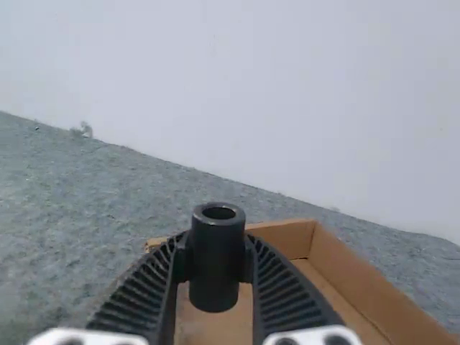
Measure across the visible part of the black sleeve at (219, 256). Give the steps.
True span ~ 2.1 cm
Edge pixels: (185, 256), (244, 257)
Span in pixels = sqrt((244 - 185)**2 + (257 - 256)**2) = 59 px
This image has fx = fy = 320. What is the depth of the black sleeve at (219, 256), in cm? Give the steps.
Distance from the camera = focal length * true span / span in pixels = 320 * 2.1 / 59 = 11.4 cm
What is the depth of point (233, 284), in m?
0.119
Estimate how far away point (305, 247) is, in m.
0.279
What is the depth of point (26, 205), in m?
0.294
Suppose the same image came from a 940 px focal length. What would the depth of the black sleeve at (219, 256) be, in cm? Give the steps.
Distance from the camera = focal length * true span / span in pixels = 940 * 2.1 / 59 = 33.5 cm
